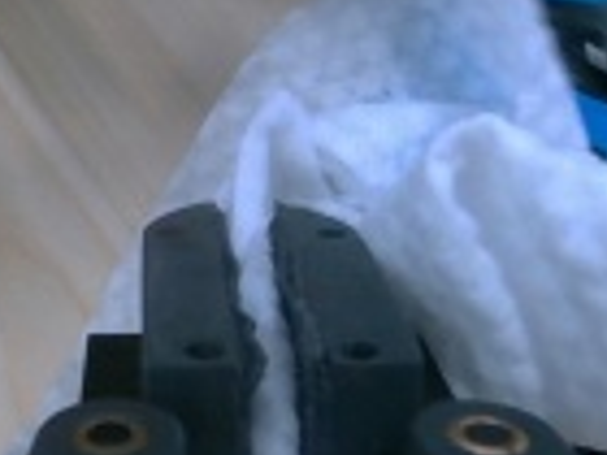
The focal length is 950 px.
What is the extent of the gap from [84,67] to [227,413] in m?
0.089

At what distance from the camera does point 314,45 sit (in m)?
0.098

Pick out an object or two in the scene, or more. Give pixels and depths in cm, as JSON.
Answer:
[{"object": "white wipe", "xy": [548, 296], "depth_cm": 8.3}]

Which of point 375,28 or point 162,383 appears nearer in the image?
point 162,383

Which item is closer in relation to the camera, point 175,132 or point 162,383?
point 162,383

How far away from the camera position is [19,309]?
4.92 inches

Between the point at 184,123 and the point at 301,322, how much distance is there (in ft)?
0.214

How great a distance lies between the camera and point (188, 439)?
7.2 centimetres

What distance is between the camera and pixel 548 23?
0.360 feet

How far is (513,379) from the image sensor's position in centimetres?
8.5

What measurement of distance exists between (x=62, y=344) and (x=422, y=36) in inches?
2.45

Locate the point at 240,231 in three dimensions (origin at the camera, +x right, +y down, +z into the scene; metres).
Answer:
(-0.006, 0.000, 0.094)

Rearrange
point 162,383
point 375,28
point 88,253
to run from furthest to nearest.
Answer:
point 88,253 > point 375,28 > point 162,383

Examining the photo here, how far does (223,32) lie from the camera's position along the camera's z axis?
0.480 ft

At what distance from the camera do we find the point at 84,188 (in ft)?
0.439

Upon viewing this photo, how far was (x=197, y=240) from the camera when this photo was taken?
88 millimetres

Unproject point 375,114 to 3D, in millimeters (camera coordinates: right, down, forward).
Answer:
(7, -11, 96)

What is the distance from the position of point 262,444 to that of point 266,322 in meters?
0.011
